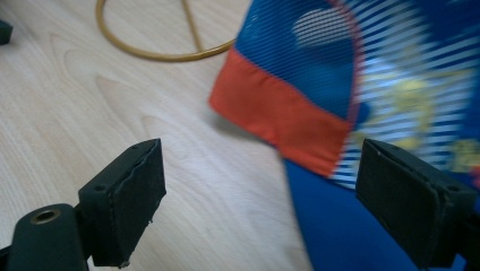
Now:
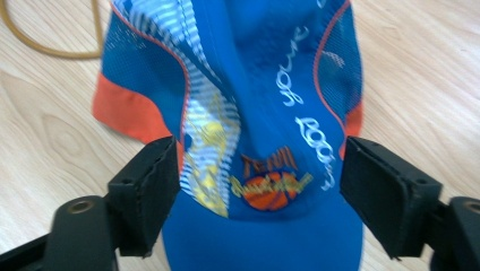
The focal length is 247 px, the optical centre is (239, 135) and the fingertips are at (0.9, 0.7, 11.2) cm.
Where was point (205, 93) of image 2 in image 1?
[392, 47]
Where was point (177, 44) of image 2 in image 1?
out of view
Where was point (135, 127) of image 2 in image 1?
[258, 119]
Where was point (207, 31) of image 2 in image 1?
out of view
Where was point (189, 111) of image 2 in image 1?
[367, 73]
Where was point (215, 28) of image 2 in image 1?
out of view
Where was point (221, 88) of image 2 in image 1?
[430, 29]
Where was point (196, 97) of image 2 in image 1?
[376, 56]
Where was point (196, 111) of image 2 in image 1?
[379, 71]
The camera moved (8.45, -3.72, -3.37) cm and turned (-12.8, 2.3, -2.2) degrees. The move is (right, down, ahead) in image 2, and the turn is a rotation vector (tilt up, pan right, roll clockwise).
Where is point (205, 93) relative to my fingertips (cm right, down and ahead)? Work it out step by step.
In image 1: (392, 47)
Lens distortion: small
Without the rotation = (392, 47) rotated by (12.8, -2.3, 2.2) degrees = (399, -12)
Parallax in x = 399 − 205 = 194 px
Pixels from centre = 399 − 239 = 160 px
Depth = (focal length × move right − pixels from centre × move ahead) ÷ parallax = (247 × 8.45 − 160 × (-3.37)) ÷ 194 = (2087.15 − (-539.2)) ÷ 194 = 2626.35 ÷ 194 = 13.5 cm
Right of the camera = (x − centre x) × depth ÷ focal length = (205 − 239) × 13.5 ÷ 247 = -1.9 cm
Down from the camera = (y − centre y) × depth ÷ focal length = (93 − 135) × 13.5 ÷ 247 = -2.3 cm
Offset = (right, down, depth) − fingertips = (-1.9, -2.3, 13.5) − (0.9, 0.7, 11.2) = (-2.8, -3.0, 2.3) cm
Between the fingers? no
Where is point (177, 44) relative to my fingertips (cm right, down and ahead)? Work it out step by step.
In image 1: out of view, so can't triangulate
Estimated depth ≈ 12.5 cm
Right of the camera = (x − centre x) × depth ÷ focal length = (177 − 239) × 12.5 ÷ 247 = -3.1 cm
Down from the camera = (y − centre y) × depth ÷ focal length = (44 − 135) × 12.5 ÷ 247 = -4.6 cm
Offset = (right, down, depth) − fingertips = (-3.1, -4.6, 12.5) − (0.9, 0.7, 11.2) = (-4.0, -5.3, 1.3) cm
Between the fingers? no
